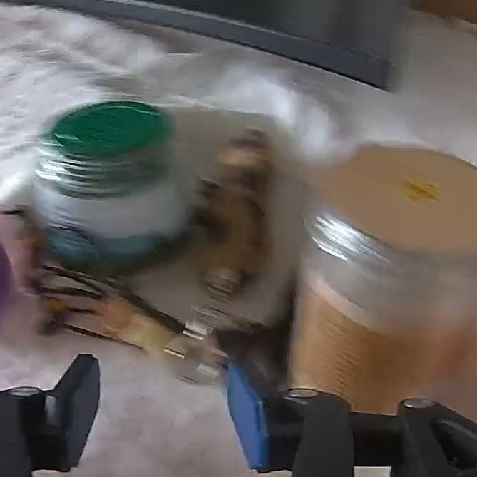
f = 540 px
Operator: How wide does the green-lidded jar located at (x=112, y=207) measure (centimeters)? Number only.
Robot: 7.6
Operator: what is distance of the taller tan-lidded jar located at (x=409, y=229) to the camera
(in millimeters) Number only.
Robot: 157
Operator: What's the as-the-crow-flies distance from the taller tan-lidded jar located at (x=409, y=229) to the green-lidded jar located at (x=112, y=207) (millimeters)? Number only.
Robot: 142
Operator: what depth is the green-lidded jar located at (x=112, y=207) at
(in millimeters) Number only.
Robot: 255
